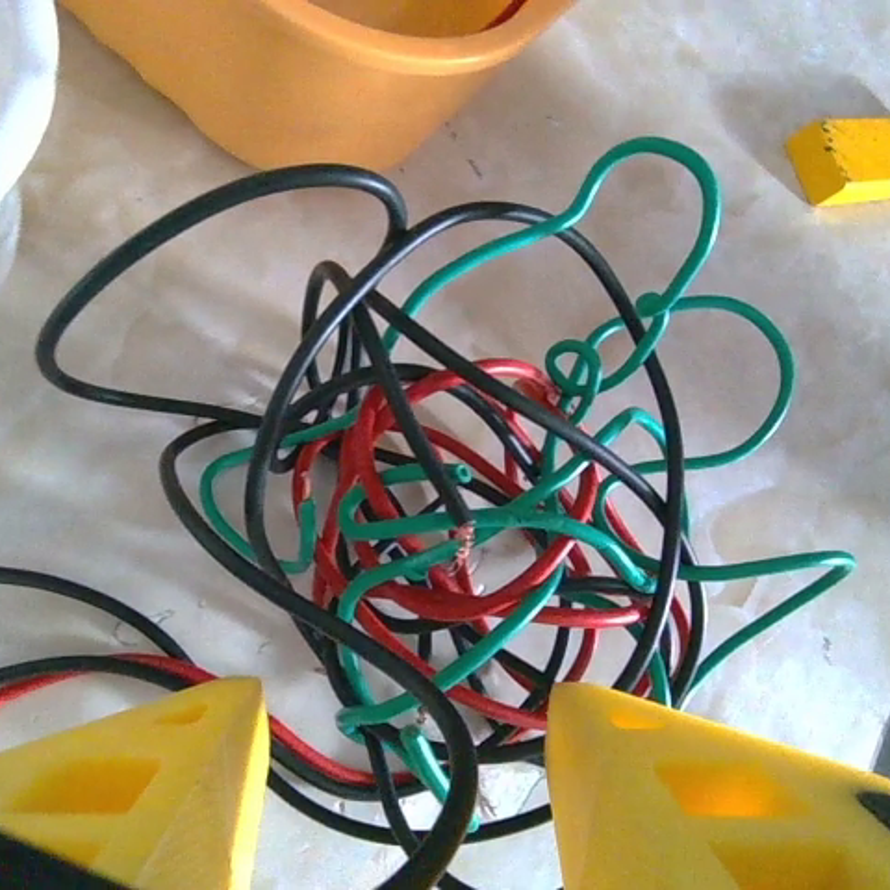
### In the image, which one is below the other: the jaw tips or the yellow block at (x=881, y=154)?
The jaw tips.

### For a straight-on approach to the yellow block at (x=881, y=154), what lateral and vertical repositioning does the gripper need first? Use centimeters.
Right: 18.6 cm; up: 5.2 cm.

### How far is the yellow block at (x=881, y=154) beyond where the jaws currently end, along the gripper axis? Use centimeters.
Around 23.8 cm.

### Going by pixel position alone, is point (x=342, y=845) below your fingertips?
Yes.

